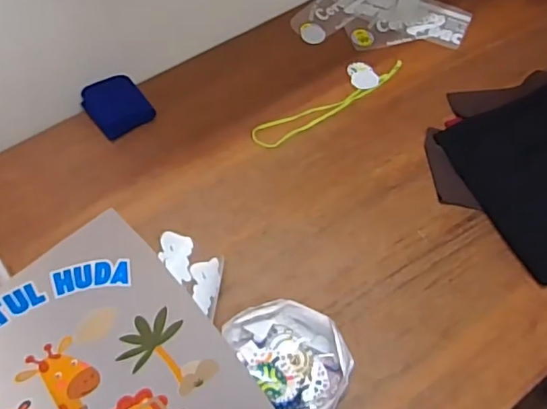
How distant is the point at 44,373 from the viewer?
0.264 metres

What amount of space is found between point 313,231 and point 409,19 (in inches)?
24.42

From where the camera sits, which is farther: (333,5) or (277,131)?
(333,5)

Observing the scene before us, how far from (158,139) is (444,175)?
0.560 m

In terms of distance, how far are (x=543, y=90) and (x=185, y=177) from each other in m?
0.759

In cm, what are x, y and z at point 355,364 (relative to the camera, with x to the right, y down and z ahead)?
(12.7, 24.8, 83.6)

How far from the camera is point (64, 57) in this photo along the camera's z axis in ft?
3.435

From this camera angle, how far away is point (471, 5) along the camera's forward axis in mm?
1289

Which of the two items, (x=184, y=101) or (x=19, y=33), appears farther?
(x=184, y=101)

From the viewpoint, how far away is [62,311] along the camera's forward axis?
26.2 centimetres

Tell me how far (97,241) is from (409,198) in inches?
32.29

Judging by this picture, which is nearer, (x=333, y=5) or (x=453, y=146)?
(x=453, y=146)

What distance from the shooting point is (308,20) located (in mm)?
1268

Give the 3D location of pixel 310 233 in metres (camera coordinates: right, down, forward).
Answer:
(0.066, 0.051, 0.959)

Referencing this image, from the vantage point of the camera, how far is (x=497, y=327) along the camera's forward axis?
34.87 inches

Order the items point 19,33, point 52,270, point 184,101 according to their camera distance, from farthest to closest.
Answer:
point 184,101 → point 19,33 → point 52,270

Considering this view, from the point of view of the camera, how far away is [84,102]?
3.572 ft

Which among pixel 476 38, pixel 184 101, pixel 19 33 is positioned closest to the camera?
pixel 19 33

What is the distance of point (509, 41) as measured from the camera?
1.246m

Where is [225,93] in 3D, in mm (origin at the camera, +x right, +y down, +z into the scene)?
(-102, -235, 1141)

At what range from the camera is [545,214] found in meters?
0.955

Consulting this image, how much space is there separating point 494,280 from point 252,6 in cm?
78.6

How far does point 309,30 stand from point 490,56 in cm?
41.2
